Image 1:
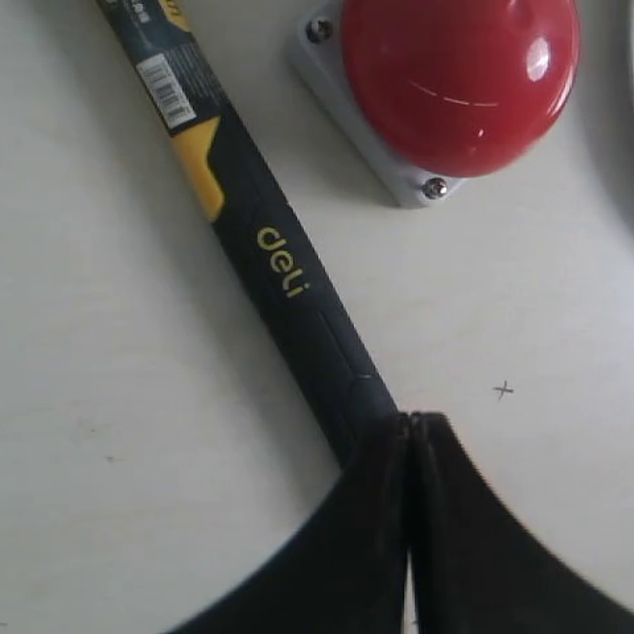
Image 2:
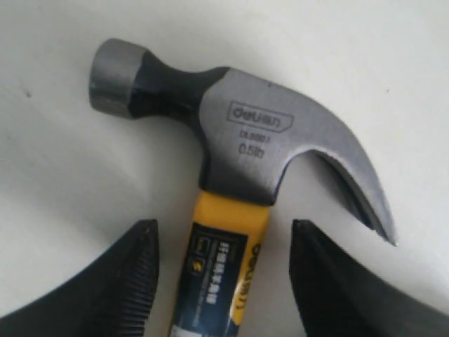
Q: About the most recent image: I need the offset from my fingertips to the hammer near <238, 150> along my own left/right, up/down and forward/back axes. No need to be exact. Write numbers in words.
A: right zero centimetres / up four centimetres / back zero centimetres
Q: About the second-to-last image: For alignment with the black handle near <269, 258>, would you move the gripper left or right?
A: left
